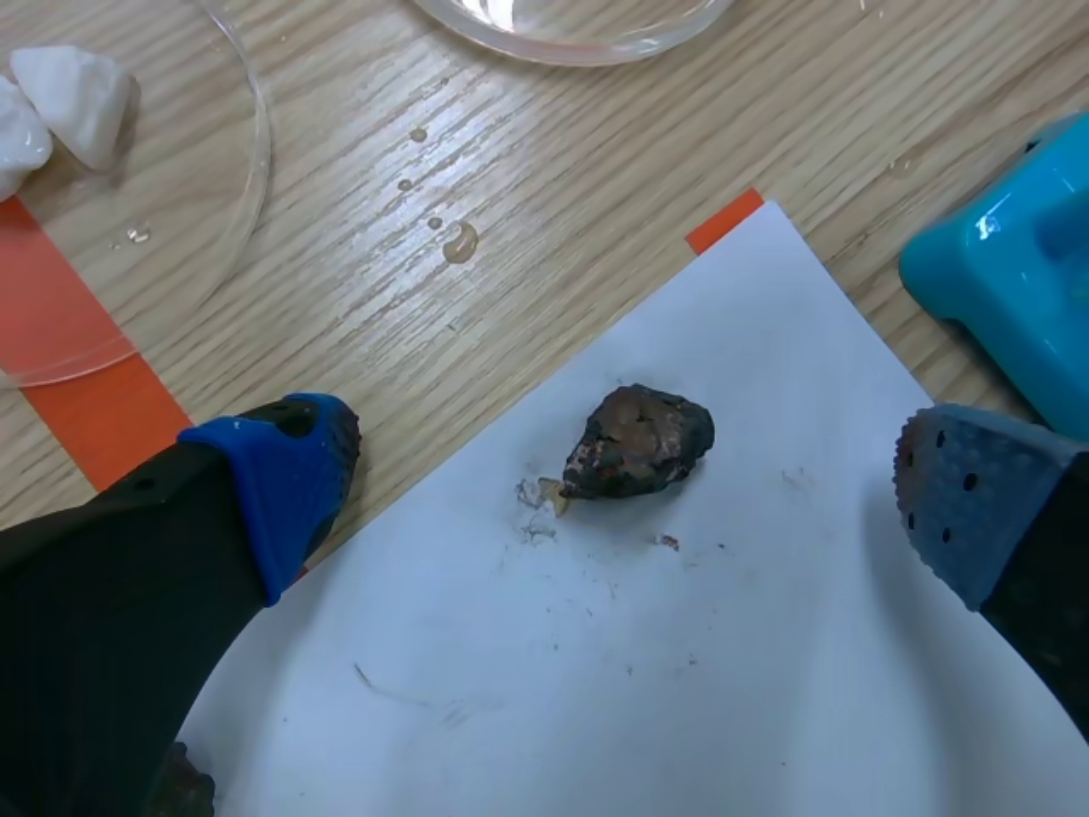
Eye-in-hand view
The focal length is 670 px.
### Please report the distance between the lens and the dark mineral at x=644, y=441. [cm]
About 10.8cm.

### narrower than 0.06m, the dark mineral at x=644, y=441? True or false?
True.

